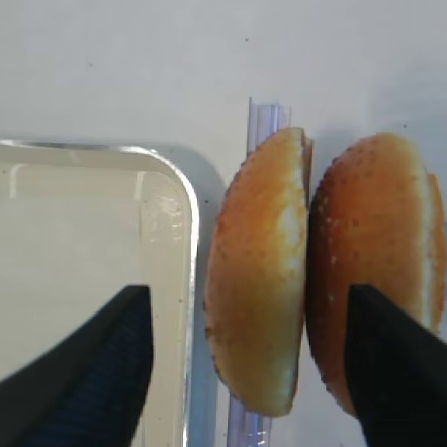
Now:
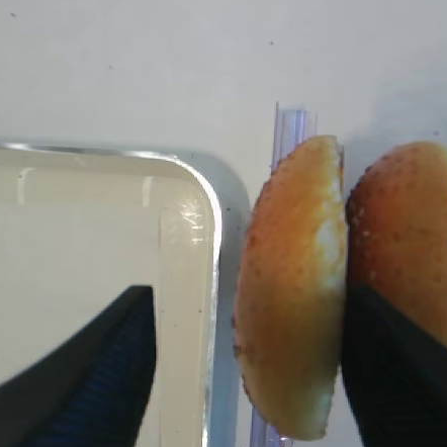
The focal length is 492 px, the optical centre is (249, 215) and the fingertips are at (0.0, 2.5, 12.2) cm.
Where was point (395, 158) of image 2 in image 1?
[358, 149]
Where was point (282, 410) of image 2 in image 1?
[249, 386]
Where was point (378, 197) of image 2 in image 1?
[341, 186]
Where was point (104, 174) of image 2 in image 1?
[88, 169]
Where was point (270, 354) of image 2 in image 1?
[236, 333]
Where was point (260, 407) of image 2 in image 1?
[229, 383]
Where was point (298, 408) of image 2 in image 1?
[264, 383]
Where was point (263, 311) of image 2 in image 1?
[230, 293]
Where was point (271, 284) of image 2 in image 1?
[237, 267]
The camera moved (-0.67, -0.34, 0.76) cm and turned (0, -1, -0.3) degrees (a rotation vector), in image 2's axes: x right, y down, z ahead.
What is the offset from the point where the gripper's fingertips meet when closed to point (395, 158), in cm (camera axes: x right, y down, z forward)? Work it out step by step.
In image 1: (358, 149)
Lens distortion: small
Corrected for the turn = (358, 149) rotated by (0, 1, 0.3) degrees = (367, 149)
Shift in x = 367 - 395 = -28 px
Pixels from centre = 367 - 249 = 118 px
Depth = (focal length * move right - pixels from centre * move ahead) / shift = (492 * (-0.67) - 118 * 0.76) / (-28) = (-329.64 - 89.68) / (-28) = -419.32 / (-28) = 15.0 cm
Right of the camera = (x - centre x) * depth / focal length = (395 - 249) * 15.0 / 492 = 4.5 cm
Down from the camera = (y - centre y) * depth / focal length = (158 - 215) * 15.0 / 492 = -1.7 cm
From the fingertips = (right, down, depth) - fingertips = (4.5, -1.7, 15.0) - (0.0, 2.5, 12.2) = (4.5, -4.2, 2.8) cm
If I closed now, would that point be between the fingertips? no
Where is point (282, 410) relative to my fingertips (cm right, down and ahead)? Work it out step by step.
In image 1: (249, 386)
Lens distortion: small
Corrected for the turn = (249, 386) rotated by (0, 1, 0.3) degrees = (257, 386)
Shift in x = 257 - 282 = -25 px
Pixels from centre = 257 - 249 = 8 px
Depth = (focal length * move right - pixels from centre * move ahead) / shift = (492 * (-0.67) - 8 * 0.76) / (-25) = (-329.64 - 6.08) / (-25) = -335.72 / (-25) = 13.4 cm
Right of the camera = (x - centre x) * depth / focal length = (282 - 249) * 13.4 / 492 = 0.9 cm
Down from the camera = (y - centre y) * depth / focal length = (410 - 215) * 13.4 / 492 = 5.3 cm
From the fingertips = (right, down, depth) - fingertips = (0.9, 5.3, 13.4) - (0.0, 2.5, 12.2) = (0.9, 2.8, 1.2) cm
If I closed now, would that point be between the fingertips? no
